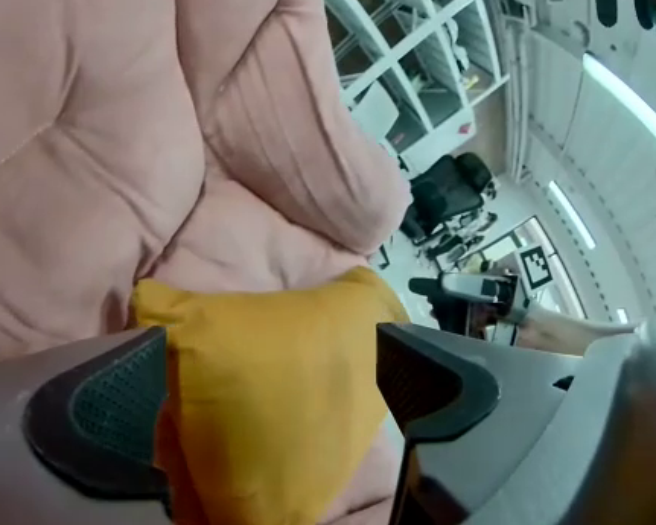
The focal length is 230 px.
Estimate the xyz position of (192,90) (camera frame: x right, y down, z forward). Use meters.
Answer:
(-0.115, -0.152, 0.143)

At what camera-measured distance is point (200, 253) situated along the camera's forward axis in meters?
0.19

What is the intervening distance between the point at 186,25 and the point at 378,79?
231.8 centimetres

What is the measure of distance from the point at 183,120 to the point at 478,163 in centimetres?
211.1

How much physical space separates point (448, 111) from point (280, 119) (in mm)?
2454

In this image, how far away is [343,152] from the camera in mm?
236

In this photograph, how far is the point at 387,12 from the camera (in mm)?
1241

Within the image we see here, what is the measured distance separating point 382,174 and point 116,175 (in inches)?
11.66

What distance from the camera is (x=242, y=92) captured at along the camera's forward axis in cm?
16.6

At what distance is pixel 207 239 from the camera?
0.20 meters

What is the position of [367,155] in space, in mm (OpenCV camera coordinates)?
(52, -127, 265)

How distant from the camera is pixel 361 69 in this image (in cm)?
162.4

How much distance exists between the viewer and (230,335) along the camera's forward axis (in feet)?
0.42

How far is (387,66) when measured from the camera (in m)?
1.22

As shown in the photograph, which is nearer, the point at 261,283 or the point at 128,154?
the point at 128,154

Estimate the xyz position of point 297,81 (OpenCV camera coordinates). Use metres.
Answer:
(-0.022, -0.173, 0.178)

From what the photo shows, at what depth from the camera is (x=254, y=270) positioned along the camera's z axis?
0.744ft

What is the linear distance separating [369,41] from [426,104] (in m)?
1.09

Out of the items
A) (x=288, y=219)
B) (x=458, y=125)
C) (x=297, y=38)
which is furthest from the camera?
(x=458, y=125)

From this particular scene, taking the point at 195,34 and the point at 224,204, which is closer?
the point at 195,34

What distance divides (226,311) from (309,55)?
0.24m

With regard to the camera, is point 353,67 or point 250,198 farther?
point 353,67

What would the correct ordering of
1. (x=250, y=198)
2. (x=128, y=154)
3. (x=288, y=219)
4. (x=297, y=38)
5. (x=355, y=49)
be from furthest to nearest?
(x=355, y=49) > (x=288, y=219) > (x=250, y=198) > (x=297, y=38) > (x=128, y=154)
